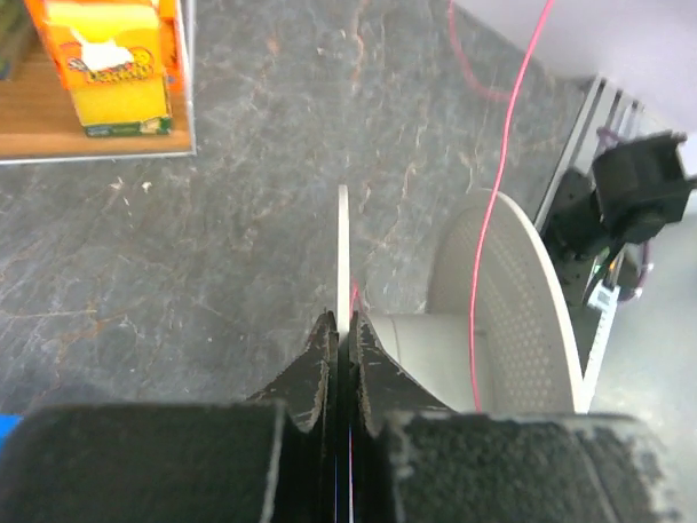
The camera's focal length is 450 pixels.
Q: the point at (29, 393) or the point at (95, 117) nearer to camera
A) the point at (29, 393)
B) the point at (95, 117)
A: A
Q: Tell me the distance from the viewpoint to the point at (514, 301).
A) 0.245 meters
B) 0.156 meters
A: B
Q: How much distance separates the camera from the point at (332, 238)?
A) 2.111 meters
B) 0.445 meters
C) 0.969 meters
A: B
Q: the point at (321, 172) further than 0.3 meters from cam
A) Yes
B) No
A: A
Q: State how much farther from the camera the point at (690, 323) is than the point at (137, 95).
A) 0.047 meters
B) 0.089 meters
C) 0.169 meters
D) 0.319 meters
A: C
